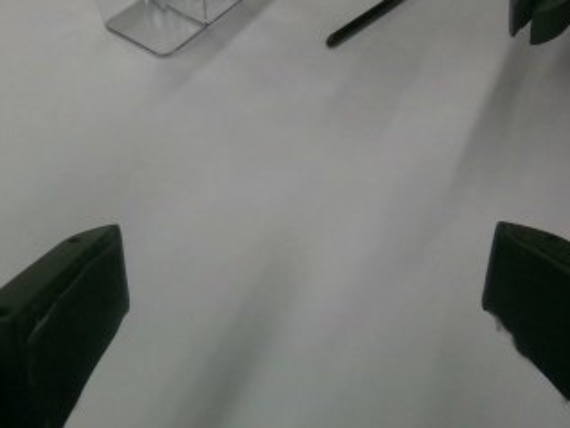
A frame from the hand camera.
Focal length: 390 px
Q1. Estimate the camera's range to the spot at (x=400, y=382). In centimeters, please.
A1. 16.5 cm

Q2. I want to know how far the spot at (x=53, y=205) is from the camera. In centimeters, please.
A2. 18.9 cm

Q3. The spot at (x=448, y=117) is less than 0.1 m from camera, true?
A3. no

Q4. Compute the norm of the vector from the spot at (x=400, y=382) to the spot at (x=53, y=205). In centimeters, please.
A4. 18.2 cm

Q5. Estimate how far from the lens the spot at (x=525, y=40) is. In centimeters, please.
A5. 29.6 cm

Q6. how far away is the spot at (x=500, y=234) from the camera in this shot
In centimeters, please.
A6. 8.7 cm

